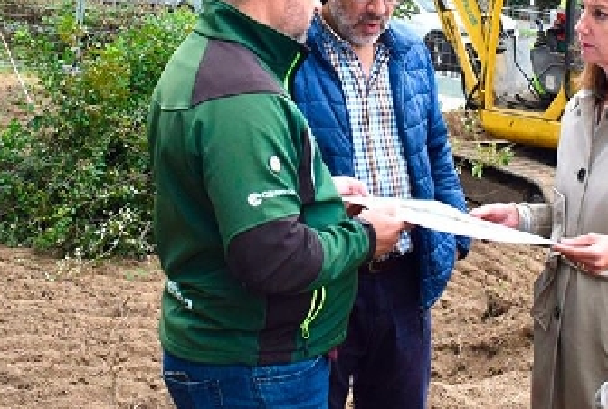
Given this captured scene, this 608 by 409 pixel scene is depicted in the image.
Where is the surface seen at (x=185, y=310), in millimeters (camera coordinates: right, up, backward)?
(-258, -230, -2646)

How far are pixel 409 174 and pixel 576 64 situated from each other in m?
7.46

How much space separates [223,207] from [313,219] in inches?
11.1

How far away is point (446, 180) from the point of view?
3.66 metres

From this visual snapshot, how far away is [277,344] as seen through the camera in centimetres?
260

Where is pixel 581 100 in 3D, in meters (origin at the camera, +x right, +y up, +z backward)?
(0.75, 0.28, -3.32)

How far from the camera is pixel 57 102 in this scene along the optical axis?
301 inches

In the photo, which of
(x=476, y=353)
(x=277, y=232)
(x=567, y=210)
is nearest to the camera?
(x=277, y=232)

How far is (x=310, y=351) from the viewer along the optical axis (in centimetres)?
267

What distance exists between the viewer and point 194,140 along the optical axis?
2.47m

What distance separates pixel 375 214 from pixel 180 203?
1.56 ft

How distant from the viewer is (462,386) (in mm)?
5445

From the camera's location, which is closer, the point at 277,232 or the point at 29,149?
the point at 277,232

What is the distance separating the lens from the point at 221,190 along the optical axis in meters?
2.42

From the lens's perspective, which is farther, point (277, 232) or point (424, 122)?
point (424, 122)

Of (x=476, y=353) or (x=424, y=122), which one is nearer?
(x=424, y=122)

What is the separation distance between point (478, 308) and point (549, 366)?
342 centimetres

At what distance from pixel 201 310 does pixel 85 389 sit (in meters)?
2.59

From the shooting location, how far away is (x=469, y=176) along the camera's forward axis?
10.3 meters

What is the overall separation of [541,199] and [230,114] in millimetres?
7249

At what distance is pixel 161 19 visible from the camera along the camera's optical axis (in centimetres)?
827

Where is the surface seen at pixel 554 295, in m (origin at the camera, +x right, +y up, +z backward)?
(0.66, -0.24, -3.25)

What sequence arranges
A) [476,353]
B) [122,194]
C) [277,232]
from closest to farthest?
[277,232], [476,353], [122,194]
